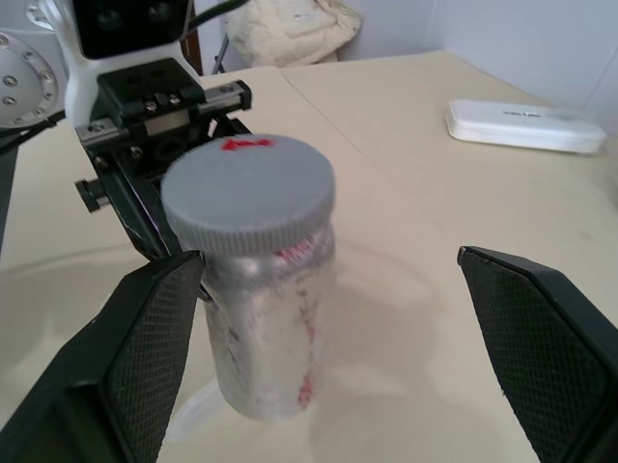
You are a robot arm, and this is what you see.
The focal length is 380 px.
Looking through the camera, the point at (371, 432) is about 226 millimeters away.
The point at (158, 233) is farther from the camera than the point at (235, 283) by 26 millimeters.
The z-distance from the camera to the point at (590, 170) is 468 millimeters.
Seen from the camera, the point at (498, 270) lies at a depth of 85 millimeters.
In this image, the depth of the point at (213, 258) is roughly 105 millimeters.
